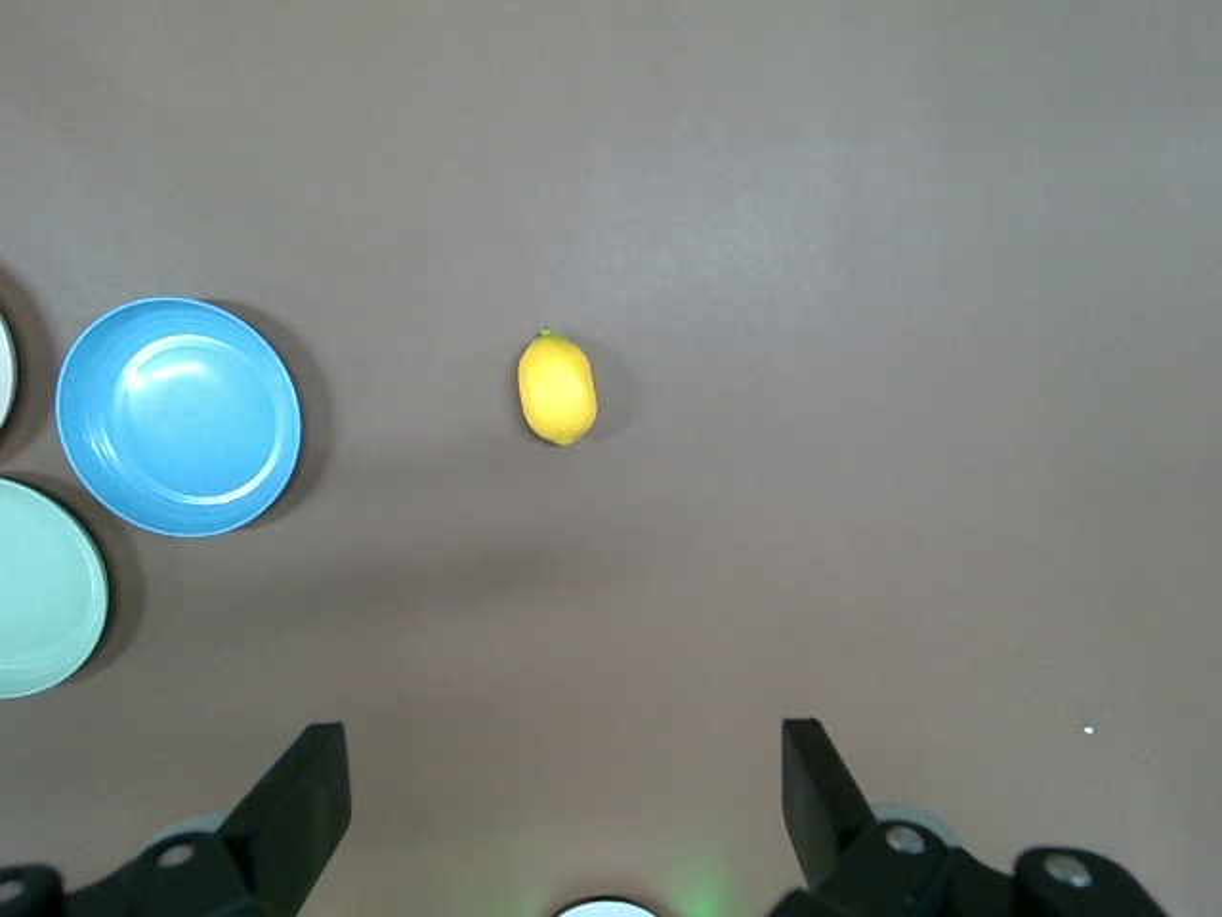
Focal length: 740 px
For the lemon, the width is 6.0 centimetres.
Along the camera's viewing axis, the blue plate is 61.7 centimetres out.
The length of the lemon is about 9.0 centimetres.
